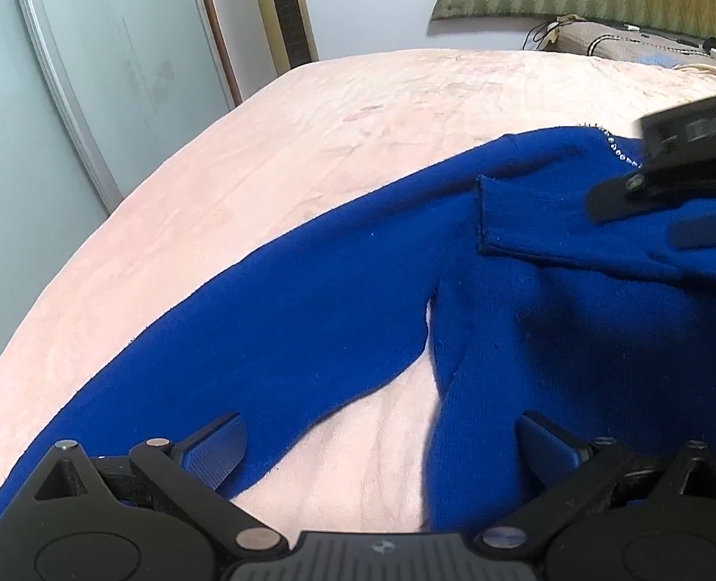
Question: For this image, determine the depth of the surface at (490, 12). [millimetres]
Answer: 1102 millimetres

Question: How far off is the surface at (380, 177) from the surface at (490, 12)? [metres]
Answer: 1.219 metres

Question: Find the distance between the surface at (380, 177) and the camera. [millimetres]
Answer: 303 millimetres

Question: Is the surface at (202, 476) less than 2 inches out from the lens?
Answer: No

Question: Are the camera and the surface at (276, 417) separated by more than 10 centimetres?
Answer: Yes

